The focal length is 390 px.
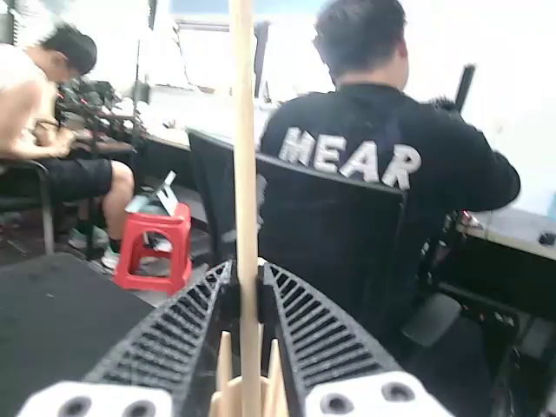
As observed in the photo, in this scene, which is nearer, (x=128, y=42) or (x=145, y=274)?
(x=145, y=274)

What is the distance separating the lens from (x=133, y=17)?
8.155 ft

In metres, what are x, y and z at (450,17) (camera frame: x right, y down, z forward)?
(0.782, -0.817, 1.747)

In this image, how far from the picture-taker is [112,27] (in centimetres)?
251.8

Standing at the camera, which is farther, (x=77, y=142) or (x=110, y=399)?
(x=77, y=142)

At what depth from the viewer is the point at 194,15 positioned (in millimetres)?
2511

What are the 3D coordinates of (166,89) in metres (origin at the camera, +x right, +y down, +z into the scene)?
(-0.719, -0.760, 2.661)

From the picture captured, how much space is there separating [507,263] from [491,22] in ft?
3.429

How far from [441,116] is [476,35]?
138.4cm

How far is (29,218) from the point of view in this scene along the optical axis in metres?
1.988

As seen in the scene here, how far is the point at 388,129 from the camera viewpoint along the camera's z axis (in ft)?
2.115

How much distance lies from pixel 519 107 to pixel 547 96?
0.109 m

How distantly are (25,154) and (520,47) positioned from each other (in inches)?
78.96

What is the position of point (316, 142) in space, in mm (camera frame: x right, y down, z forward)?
(77, -108, 699)

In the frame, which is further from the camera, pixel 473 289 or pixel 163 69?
pixel 163 69

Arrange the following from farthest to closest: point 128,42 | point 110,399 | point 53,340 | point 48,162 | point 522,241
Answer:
point 128,42
point 48,162
point 522,241
point 53,340
point 110,399

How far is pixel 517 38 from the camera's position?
1.645 metres

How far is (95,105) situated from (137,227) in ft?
2.035

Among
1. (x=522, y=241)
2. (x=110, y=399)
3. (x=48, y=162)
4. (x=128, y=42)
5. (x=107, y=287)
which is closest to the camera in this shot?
(x=110, y=399)

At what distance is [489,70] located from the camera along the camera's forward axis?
5.627 ft

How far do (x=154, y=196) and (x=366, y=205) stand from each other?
1316 mm

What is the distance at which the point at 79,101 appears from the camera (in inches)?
69.25

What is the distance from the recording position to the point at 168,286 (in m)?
1.676
